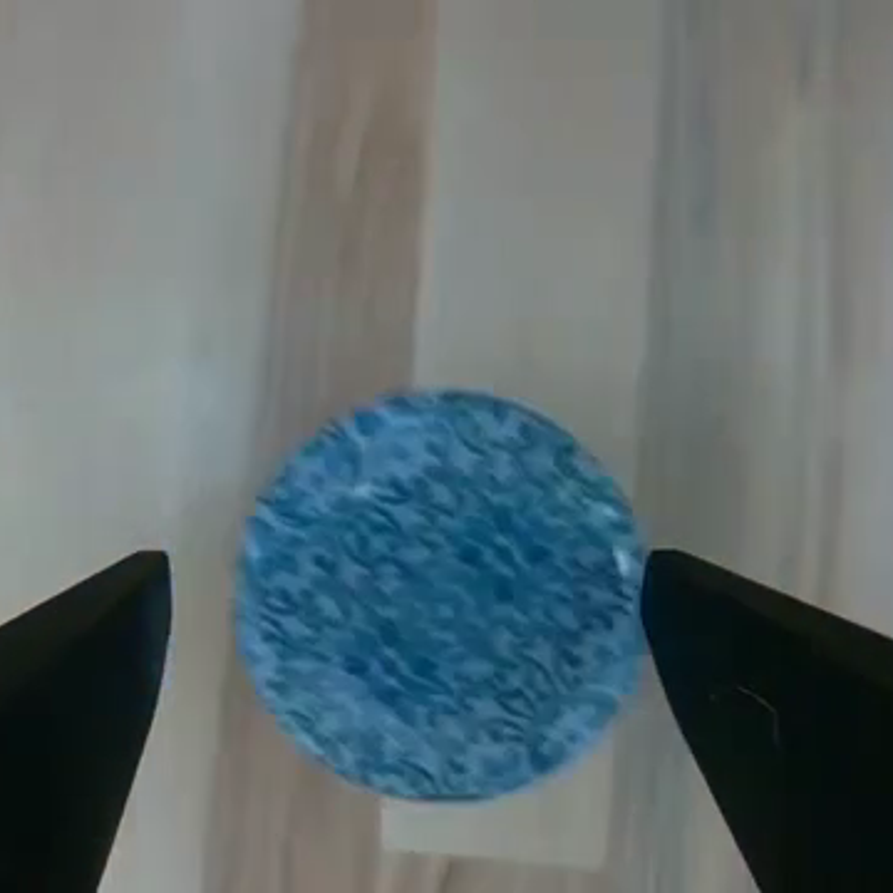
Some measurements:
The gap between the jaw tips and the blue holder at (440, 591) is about 0.6cm.
